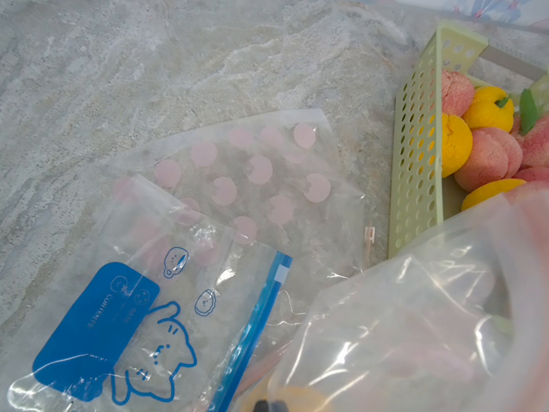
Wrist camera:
Q: Find which of the pale green perforated basket at (425, 199) and the pink peach at (494, 159) lies farther from the camera.
A: the pink peach
Q: Before I do anything, I need to know how wide the pink peach at (494, 159) is. (Unit: centimeters)
A: about 5 centimetres
